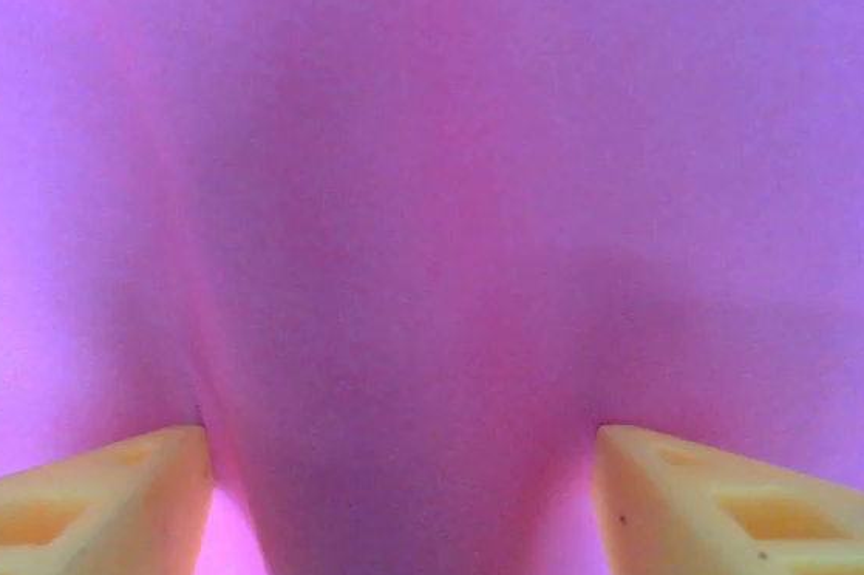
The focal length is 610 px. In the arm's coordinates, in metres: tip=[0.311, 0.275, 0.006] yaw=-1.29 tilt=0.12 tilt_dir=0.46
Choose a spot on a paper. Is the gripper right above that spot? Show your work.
Paper: pixel (399, 156)
Going straight down, the gripper lands at: (403, 454)
Error right in the picture ≈ 0.000 m
Error up in the picture ≈ 0.047 m
Picture right, in the arm's axes = (cos(yaw), sin(yaw)) = (cos(-1.29), sin(-1.29)) = (0.277, -0.961)
Picture up, in the arm's axes = (-sin(yaw), cos(yaw)) = (0.961, 0.277)
Move = error right · picture right + error up · picture up = 0.000 · (0.277, -0.961) + 0.047 · (0.961, 0.277) = (0.045, 0.013) m
Goal = tip + move = (0.311, 0.275) + (0.045, 0.013) = (0.356, 0.288) m
Distance to move = √(0.045² + 0.013²) = 0.047 m
Lined up (within 0.02 m)? 0.047 ≥ 0.02, so no
